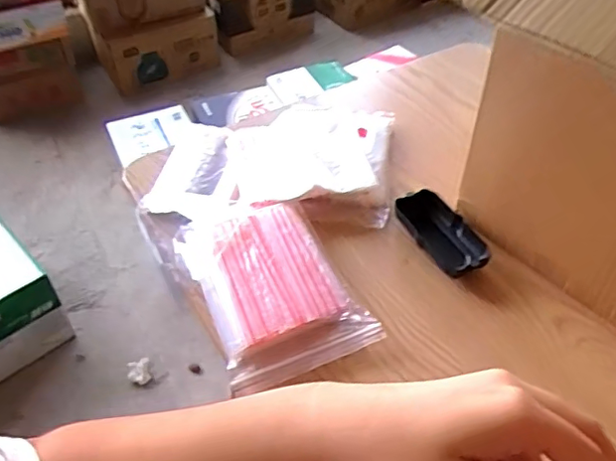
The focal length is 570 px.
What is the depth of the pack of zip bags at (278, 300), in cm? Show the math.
Endpoints: (241, 211), (306, 373)
Actual span ≈ 16.8 cm
Span in pixels = √((306 - 241)² + (373 - 211)²) = 175 px
Distance = focal length × actual span / span in pixels = 570 × 16.8 / 175 = 54.7 cm
